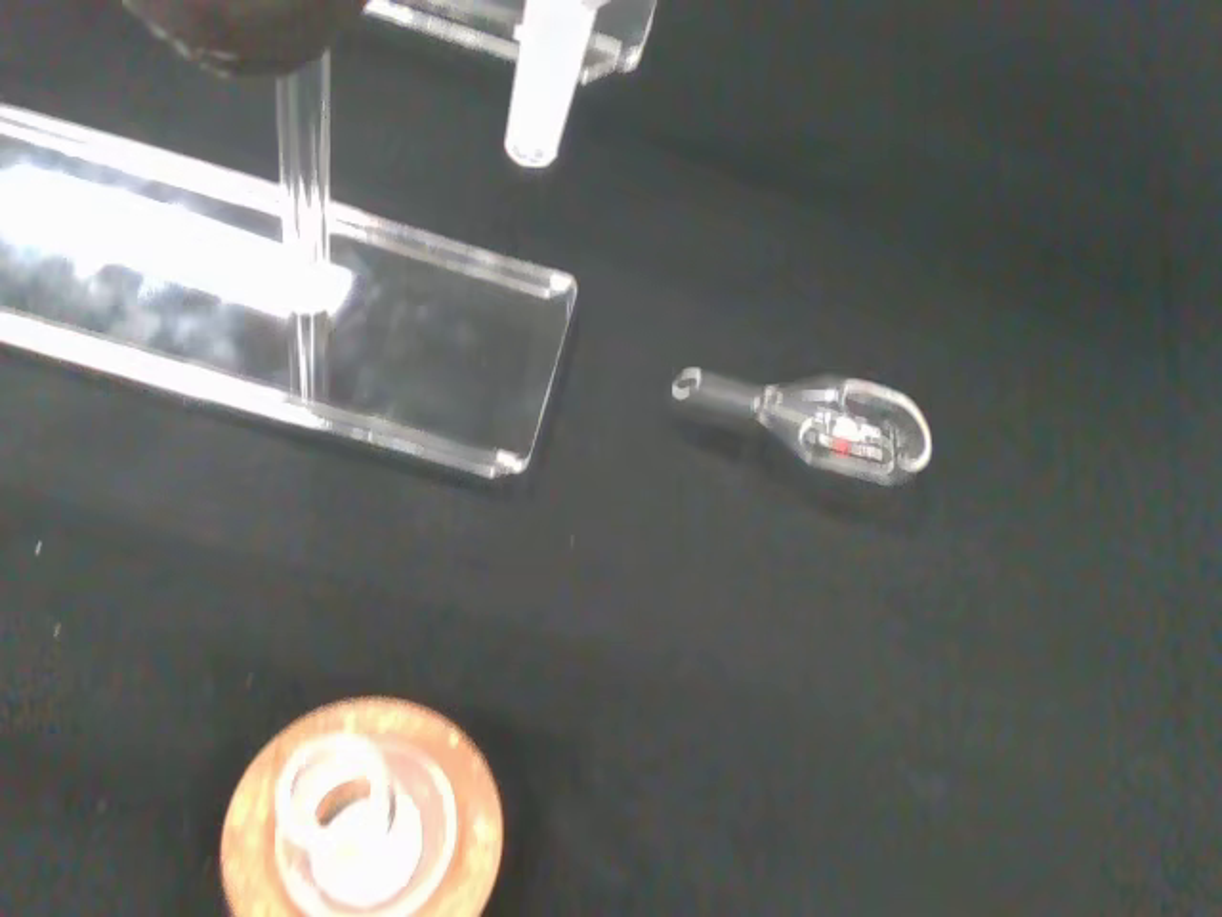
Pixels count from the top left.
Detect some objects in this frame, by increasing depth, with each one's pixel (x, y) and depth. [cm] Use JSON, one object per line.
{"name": "round wooden stand", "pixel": [252, 887], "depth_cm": 32.4}
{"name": "clear glass rod", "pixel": [304, 96], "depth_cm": 36.7}
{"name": "clear acrylic tray", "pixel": [142, 264], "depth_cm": 45.4}

